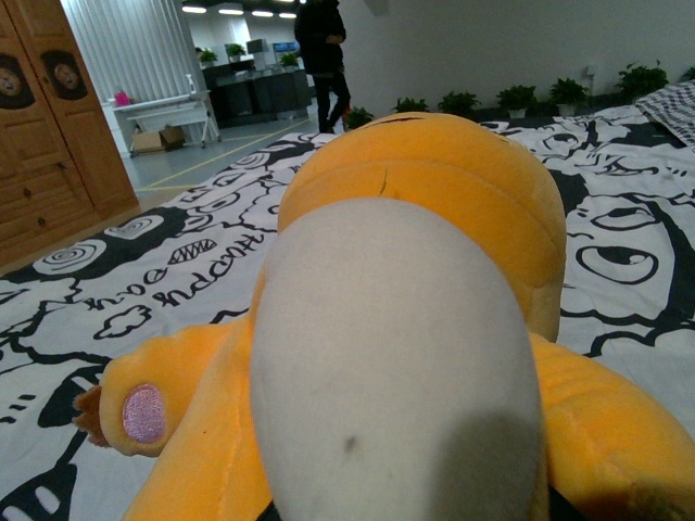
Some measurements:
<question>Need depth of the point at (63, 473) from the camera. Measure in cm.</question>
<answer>31.5</answer>
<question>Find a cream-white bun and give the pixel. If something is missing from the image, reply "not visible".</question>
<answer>not visible</answer>
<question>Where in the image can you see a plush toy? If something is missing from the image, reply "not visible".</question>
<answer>(413, 327)</answer>
